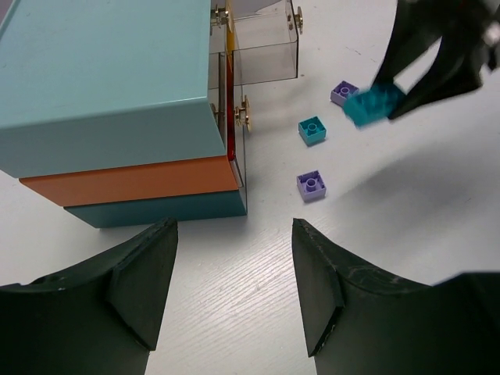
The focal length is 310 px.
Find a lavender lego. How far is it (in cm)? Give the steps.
Location: (311, 187)
Edges: (307, 173), (315, 199)
Size in the image = √((315 - 307)² + (199 - 173)²) = 27 px
True size ≈ 3.7 cm
Distance from the camera = focal length · true size / size in the image = 310 · 3.7 / 27 = 42.5 cm
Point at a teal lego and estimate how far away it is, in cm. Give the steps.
Location: (367, 107)
Edges: (348, 117), (401, 91)
Size in the image = √((401 - 348)² + (117 - 91)²) = 59 px
True size ≈ 5.8 cm
Distance from the camera = focal length · true size / size in the image = 310 · 5.8 / 59 = 30.5 cm
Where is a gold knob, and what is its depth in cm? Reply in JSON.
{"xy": [242, 120], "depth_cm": 36.1}
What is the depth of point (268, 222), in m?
0.428
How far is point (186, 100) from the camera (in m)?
0.233
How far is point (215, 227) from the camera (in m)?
0.436
